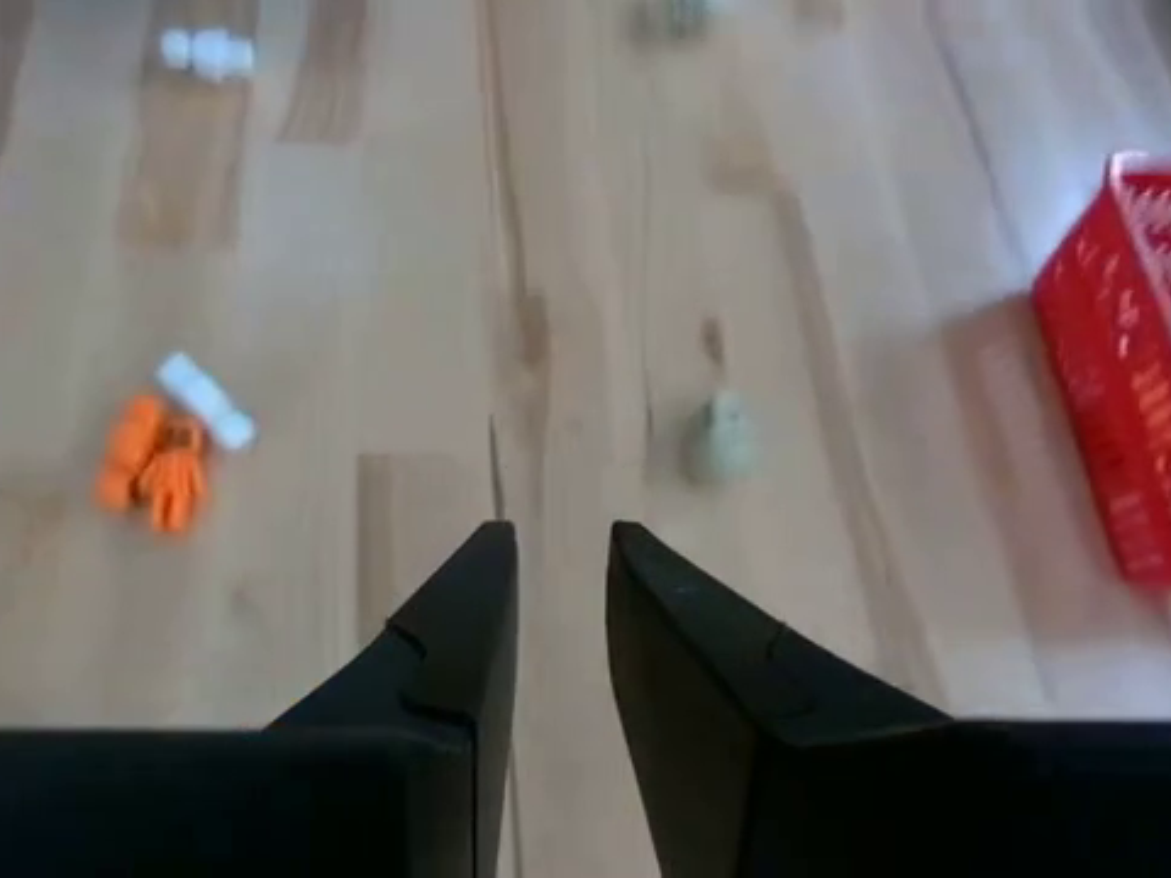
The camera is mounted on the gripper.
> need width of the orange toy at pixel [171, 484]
18 millimetres
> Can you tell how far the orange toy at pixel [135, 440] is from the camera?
239 millimetres
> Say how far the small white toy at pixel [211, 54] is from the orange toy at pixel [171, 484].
174 millimetres
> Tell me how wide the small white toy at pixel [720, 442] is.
22 millimetres
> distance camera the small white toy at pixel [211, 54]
304 millimetres
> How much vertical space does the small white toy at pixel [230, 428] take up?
15 millimetres
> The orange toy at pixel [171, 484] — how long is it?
32 millimetres
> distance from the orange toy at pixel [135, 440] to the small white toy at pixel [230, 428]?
28 millimetres
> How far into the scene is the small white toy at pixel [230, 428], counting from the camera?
248 millimetres
